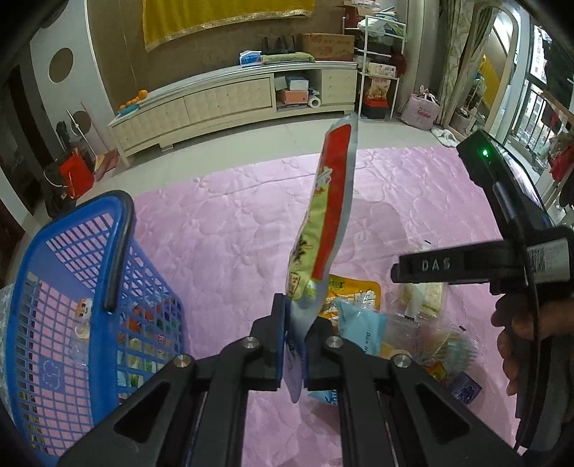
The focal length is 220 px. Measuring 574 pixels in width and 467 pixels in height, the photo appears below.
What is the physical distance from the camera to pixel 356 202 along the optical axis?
10.79 inches

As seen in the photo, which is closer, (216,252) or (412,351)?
(412,351)

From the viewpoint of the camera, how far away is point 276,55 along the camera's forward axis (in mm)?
1001

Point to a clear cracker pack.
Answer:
[423, 298]

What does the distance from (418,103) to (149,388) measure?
6.026ft

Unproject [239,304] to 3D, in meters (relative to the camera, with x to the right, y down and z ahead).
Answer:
(-0.049, 0.061, 0.203)

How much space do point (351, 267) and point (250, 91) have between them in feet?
4.408

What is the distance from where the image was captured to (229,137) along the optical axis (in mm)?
1257

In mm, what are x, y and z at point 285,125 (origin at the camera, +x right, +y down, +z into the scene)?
(-32, -758, 1300)

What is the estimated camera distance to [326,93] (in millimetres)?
1236

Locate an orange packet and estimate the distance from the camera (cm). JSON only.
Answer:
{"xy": [358, 291], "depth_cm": 20.0}

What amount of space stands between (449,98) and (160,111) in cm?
217.3

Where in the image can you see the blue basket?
(89, 287)

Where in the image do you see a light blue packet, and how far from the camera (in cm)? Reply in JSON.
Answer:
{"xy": [362, 327], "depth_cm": 14.8}

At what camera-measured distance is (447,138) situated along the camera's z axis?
123.9 cm

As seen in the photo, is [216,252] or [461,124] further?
[461,124]

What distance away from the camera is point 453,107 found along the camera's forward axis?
1.227 meters

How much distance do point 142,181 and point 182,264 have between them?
1209 mm

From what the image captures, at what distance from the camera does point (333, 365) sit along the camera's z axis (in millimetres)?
70

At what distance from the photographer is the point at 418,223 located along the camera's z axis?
24.9 centimetres

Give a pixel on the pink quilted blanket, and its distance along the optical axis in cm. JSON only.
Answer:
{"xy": [222, 223], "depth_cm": 26.3}

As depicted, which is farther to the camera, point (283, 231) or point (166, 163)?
point (166, 163)
